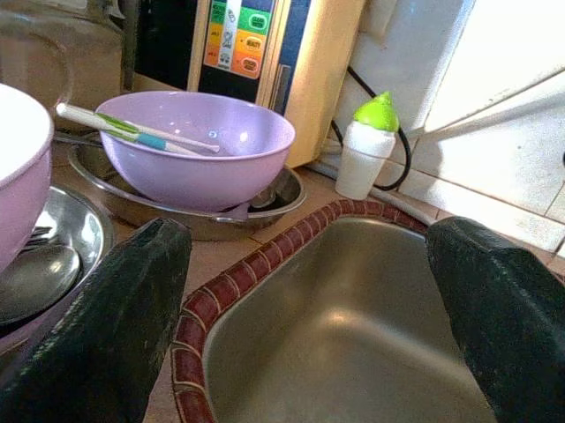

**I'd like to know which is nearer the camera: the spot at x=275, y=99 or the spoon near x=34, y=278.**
spoon near x=34, y=278

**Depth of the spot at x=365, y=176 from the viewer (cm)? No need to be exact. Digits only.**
38

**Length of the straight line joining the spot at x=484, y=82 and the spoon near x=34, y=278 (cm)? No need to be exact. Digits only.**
45

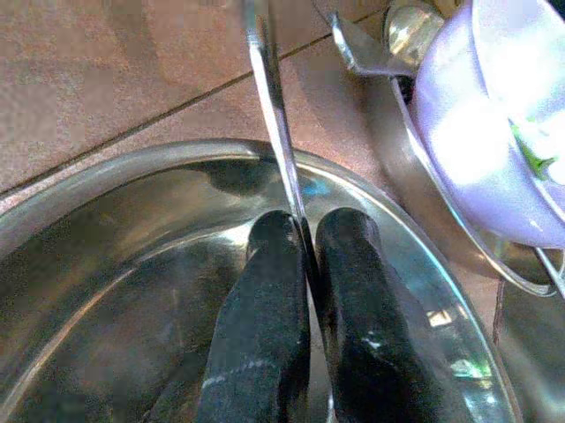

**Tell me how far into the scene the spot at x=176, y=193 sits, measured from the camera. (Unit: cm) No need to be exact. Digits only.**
11

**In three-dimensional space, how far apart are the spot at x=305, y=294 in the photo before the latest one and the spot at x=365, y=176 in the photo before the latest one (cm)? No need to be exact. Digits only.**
14

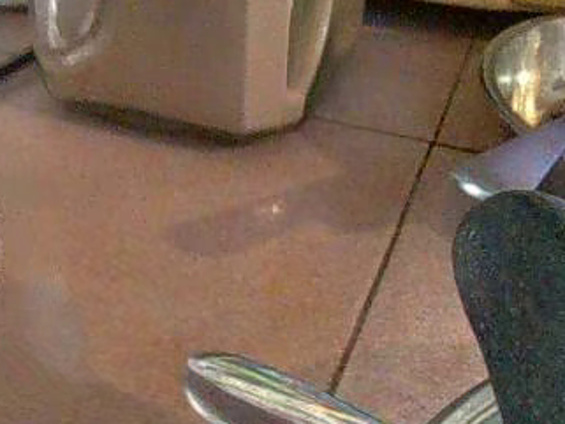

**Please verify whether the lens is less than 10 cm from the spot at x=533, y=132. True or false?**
false

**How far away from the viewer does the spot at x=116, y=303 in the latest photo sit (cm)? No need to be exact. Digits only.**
20

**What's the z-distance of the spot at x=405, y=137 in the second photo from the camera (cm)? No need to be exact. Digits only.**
16

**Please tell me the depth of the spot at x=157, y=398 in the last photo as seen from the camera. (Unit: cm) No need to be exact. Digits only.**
18

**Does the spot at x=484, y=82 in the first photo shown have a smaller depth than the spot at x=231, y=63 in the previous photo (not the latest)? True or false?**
false

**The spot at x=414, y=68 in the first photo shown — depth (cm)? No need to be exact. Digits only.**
43

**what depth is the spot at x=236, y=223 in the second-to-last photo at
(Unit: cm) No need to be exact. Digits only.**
12

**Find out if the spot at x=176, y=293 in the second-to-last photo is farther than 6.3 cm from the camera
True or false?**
true

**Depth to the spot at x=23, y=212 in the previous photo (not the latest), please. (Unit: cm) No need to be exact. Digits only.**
7

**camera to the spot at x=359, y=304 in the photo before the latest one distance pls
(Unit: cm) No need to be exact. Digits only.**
6

